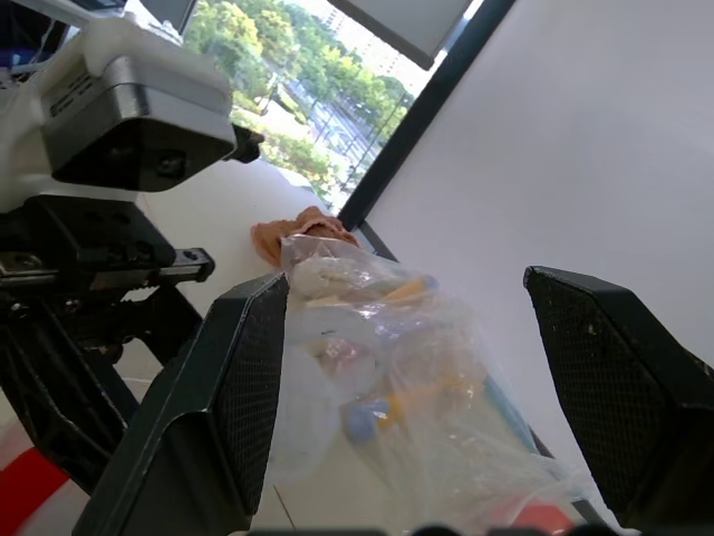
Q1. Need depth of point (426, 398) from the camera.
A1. I'd estimate 403 mm.

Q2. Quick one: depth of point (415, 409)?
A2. 399 mm, roughly.

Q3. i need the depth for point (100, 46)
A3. The camera is 108 mm from point (100, 46).

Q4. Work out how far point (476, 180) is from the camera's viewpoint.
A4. 747 mm or so.

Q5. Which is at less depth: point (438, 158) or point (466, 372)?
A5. It looks like point (466, 372) is nearer.

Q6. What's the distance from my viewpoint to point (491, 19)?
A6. Depth: 794 mm.

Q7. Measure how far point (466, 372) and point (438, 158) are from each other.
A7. Looks like 496 mm.

